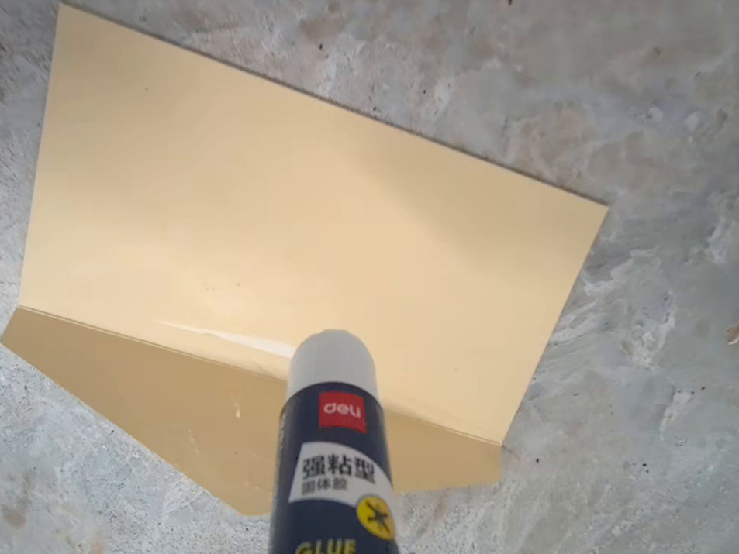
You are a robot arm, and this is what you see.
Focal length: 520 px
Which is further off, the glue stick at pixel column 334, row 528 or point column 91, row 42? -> Point column 91, row 42
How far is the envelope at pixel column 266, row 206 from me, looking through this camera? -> Approximately 208 mm
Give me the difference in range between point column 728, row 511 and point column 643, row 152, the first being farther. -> Approximately 51 mm
